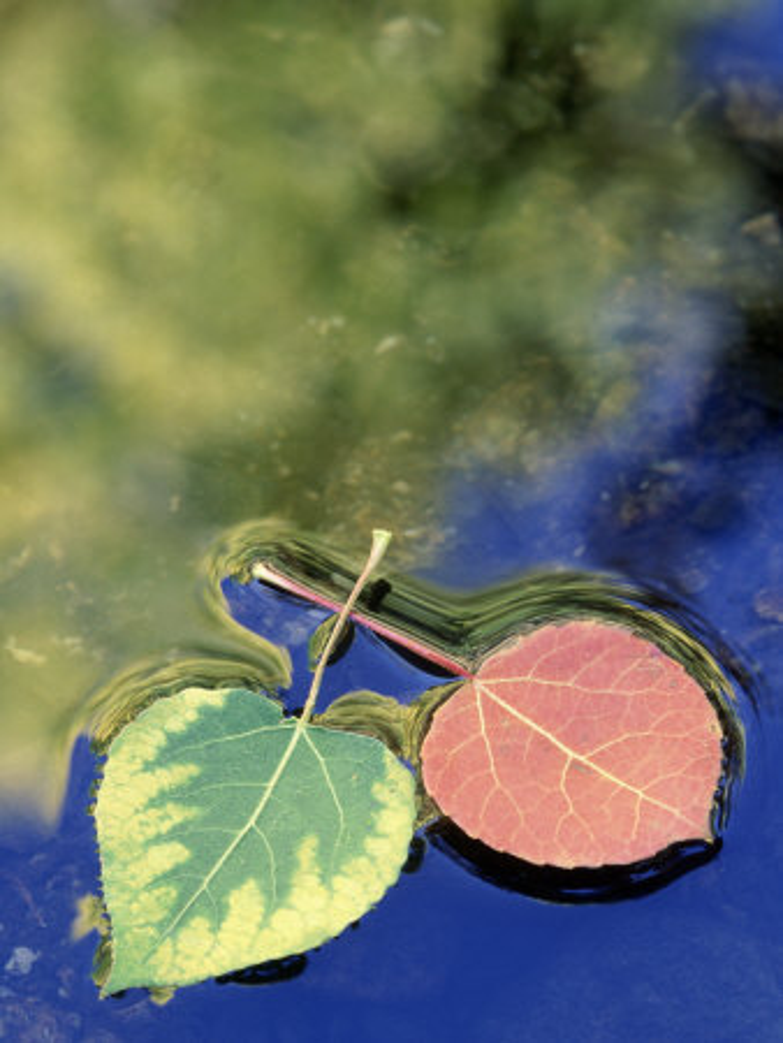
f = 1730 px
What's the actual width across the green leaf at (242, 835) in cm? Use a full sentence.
The width across the green leaf at (242, 835) works out to 4.9 cm.
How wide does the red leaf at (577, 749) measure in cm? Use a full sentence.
The red leaf at (577, 749) is approximately 4.6 cm in width.
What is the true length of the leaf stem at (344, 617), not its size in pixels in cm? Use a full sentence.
Measured end to end, the leaf stem at (344, 617) is approximately 3.6 cm.
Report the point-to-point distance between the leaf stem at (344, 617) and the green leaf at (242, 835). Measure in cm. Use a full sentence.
The Euclidean distance from the leaf stem at (344, 617) to the green leaf at (242, 835) measures 4.5 cm.
